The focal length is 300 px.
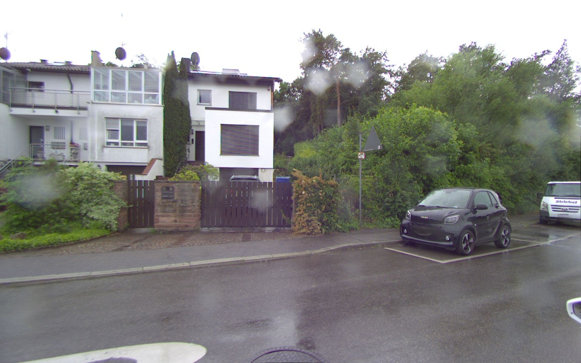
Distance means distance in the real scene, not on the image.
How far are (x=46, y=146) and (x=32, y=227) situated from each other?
15.8 m

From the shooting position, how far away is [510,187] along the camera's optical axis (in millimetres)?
16146

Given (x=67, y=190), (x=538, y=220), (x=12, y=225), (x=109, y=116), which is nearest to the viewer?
(x=12, y=225)

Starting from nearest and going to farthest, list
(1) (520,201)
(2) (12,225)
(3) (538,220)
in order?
1. (2) (12,225)
2. (3) (538,220)
3. (1) (520,201)

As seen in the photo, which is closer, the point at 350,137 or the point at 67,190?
the point at 67,190

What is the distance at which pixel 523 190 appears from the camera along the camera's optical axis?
17382 mm

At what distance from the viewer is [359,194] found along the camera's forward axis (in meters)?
9.79

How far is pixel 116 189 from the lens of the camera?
8570mm

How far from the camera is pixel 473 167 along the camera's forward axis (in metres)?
12.9

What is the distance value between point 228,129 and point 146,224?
9818 millimetres

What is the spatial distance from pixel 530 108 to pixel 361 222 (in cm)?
1379

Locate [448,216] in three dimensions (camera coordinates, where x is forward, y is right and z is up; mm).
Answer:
(7022, 3683, -739)

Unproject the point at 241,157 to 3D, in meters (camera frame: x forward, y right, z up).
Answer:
(17.84, -3.06, 1.52)

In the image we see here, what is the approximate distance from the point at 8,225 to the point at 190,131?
14095 millimetres

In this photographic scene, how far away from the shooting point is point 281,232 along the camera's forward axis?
918 centimetres

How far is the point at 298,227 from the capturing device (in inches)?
345

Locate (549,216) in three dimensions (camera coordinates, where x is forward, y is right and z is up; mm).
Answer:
(13134, 11303, -1387)

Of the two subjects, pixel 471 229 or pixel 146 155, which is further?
pixel 146 155

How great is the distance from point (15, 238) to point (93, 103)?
12.9 meters

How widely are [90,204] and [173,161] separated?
9577 millimetres

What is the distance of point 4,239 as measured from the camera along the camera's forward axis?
5.77 metres

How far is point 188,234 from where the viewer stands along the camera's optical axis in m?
8.83

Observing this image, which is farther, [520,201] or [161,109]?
[520,201]
